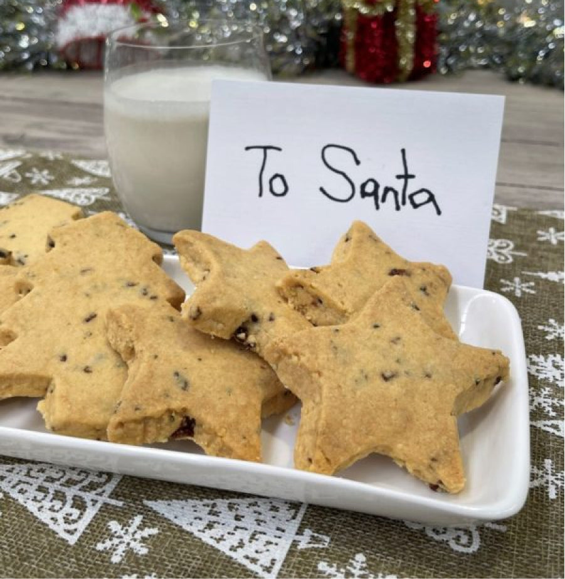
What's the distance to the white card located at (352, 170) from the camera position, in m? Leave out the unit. 0.454
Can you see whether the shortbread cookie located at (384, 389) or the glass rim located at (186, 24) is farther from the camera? glass rim
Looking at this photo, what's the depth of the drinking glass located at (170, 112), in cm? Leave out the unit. 46.4
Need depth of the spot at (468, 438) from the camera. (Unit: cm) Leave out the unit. 37.5
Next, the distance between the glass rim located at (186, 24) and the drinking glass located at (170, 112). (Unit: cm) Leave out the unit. 5.9
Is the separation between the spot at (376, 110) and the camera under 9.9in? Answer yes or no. No
